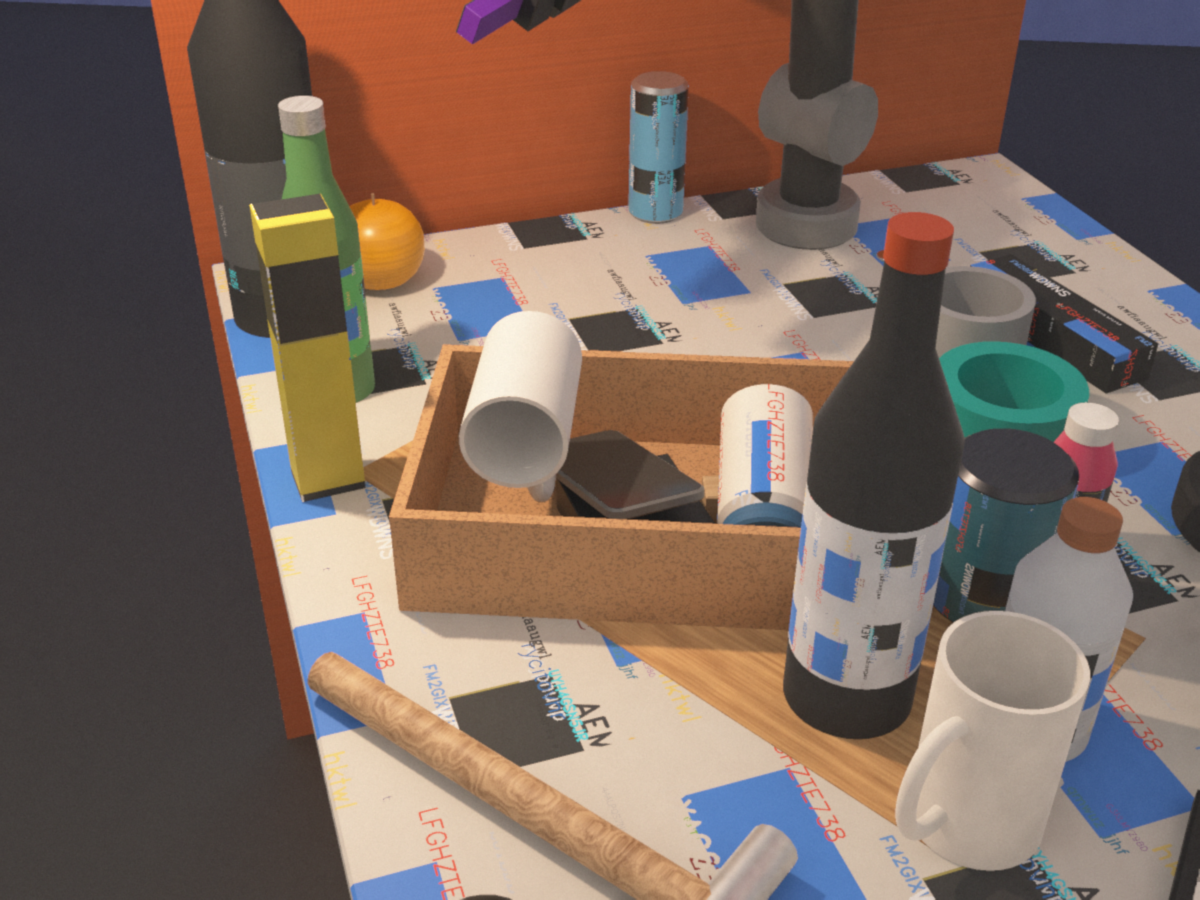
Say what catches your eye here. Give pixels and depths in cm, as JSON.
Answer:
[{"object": "can", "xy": [657, 146], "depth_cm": 125.4}, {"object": "bottle", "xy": [877, 505], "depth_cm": 67.2}]

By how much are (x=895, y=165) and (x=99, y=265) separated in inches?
67.36

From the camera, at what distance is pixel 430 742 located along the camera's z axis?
2.414 feet

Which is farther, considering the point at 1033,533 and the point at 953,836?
the point at 1033,533

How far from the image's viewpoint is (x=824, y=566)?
71.1cm

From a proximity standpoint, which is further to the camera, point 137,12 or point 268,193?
point 137,12

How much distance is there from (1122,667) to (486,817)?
393 mm

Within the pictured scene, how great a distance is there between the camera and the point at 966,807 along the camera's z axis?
67.5cm

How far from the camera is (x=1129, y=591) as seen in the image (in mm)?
706

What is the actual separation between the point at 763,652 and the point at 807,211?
0.552 meters

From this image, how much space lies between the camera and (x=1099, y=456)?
2.778 feet

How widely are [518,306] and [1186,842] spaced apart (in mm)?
685

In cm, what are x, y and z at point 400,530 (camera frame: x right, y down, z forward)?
(-12.0, 4.8, 81.5)

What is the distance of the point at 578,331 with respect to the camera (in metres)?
1.138

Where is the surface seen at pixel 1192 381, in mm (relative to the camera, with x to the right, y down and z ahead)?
(472, -55, 1080)

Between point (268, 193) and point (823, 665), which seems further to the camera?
point (268, 193)

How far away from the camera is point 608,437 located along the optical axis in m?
0.958

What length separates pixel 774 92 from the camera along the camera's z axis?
47.98 inches
